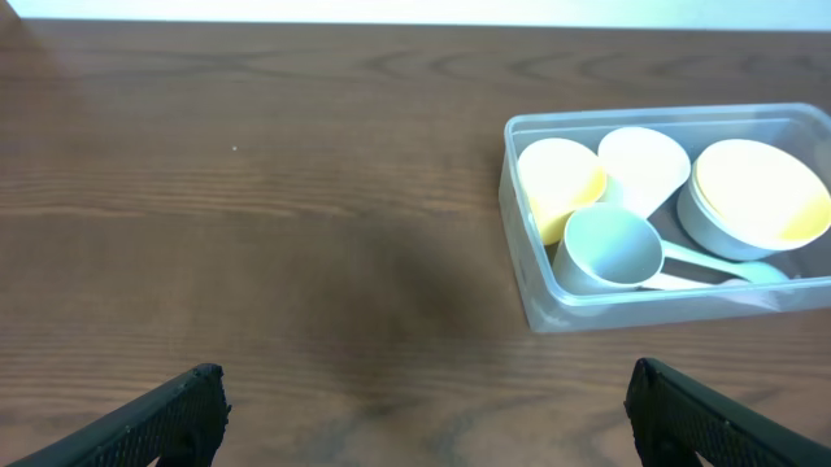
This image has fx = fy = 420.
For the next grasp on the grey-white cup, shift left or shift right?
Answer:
Right.
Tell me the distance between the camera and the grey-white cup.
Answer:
36 cm.
